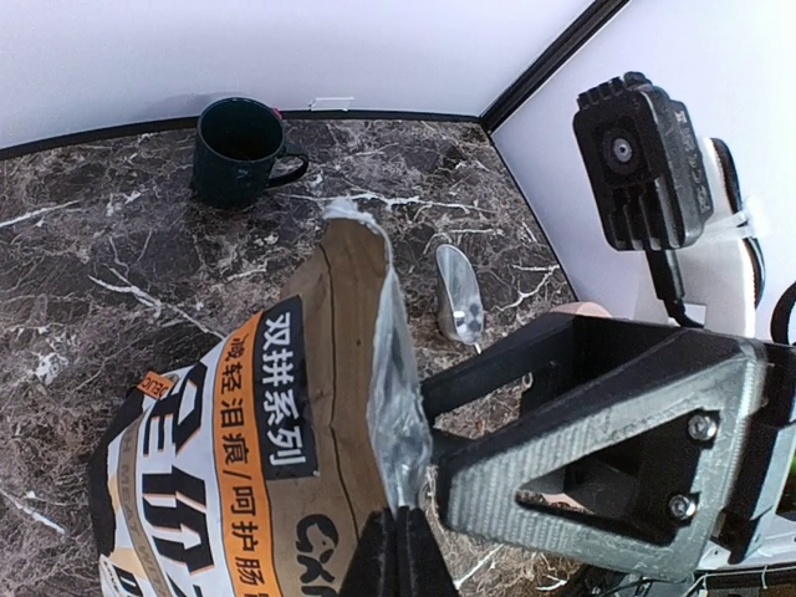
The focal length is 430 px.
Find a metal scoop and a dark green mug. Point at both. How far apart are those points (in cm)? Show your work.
Metal scoop: pixel (460, 316), depth ≈ 46.4 cm
Dark green mug: pixel (246, 164), depth ≈ 36.5 cm
Offset across the image ≈ 25.3 cm
Depth offset = 46.4 − 36.5 = 9.9 cm
Straight-line distance = √(offset across the image² + depth offset²) = √(25.3² + 9.9²) = 27.2 cm
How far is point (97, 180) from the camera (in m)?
0.367
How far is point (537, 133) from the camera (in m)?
0.713
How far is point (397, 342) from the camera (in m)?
0.102
